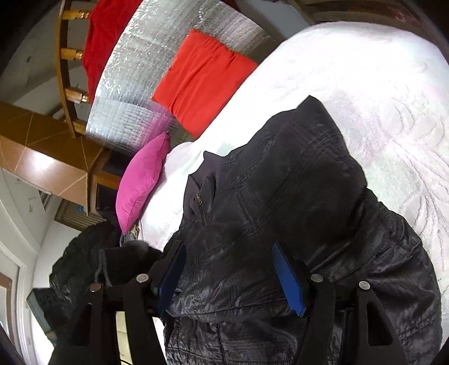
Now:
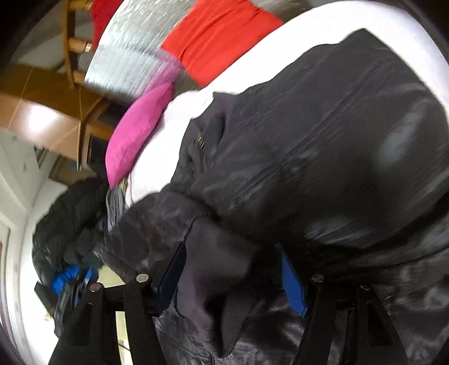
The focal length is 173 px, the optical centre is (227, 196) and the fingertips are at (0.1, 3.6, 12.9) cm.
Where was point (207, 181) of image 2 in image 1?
[206, 233]
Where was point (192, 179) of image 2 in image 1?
[196, 230]
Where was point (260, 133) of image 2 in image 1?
[238, 197]
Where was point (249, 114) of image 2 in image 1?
[232, 179]
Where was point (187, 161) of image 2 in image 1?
[191, 214]
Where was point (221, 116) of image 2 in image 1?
[212, 178]
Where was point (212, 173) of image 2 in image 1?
[210, 227]
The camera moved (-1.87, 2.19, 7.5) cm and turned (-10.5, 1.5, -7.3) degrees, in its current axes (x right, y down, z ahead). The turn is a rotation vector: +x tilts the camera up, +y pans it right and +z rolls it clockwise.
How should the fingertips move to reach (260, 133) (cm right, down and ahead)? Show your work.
In image 1: (238, 197)
Lens distortion: too large to triangulate
Depth: about 16.0 cm
Right of the camera: about 3.3 cm
Down from the camera: about -6.3 cm
Offset = (right, down, depth) - fingertips = (3.3, -6.3, 16.0) - (0.1, 3.6, 12.9) = (3.2, -9.9, 3.1) cm
Is that point where the fingertips would close? no
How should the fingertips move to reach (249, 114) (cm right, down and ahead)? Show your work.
In image 1: (232, 179)
Lens distortion: too large to triangulate
Depth: about 18.7 cm
Right of the camera: about 2.6 cm
Down from the camera: about -9.7 cm
Offset = (right, down, depth) - fingertips = (2.6, -9.7, 18.7) - (0.1, 3.6, 12.9) = (2.5, -13.3, 5.8) cm
Is that point where the fingertips would close? no
